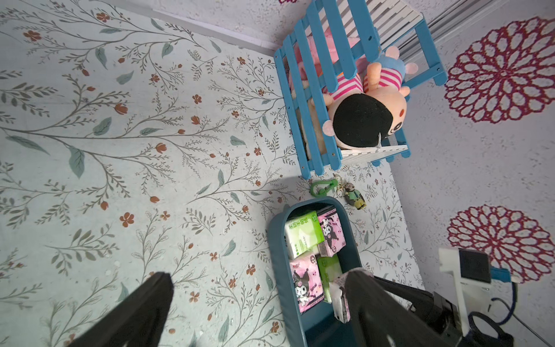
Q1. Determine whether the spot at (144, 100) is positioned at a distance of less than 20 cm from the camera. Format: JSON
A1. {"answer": false}

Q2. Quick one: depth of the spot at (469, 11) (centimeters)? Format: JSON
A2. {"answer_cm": 48.4}

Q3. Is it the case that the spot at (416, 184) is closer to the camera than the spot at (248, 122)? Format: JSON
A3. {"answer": false}

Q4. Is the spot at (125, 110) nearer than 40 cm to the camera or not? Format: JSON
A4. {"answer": true}

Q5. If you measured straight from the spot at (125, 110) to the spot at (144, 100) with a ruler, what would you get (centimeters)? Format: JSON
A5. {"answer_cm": 3.2}

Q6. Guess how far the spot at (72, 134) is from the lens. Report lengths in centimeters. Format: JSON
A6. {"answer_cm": 25.6}

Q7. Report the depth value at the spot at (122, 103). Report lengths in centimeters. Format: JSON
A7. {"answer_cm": 29.5}

